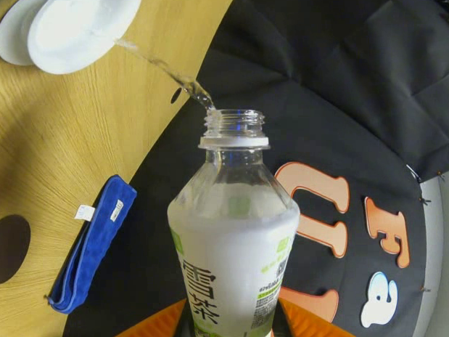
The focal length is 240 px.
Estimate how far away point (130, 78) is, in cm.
30.1
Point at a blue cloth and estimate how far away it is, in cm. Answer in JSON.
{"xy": [117, 197], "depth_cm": 44.3}
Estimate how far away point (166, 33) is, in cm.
29.9
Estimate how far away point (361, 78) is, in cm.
69.4
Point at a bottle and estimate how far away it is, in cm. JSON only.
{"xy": [233, 211], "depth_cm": 7.5}
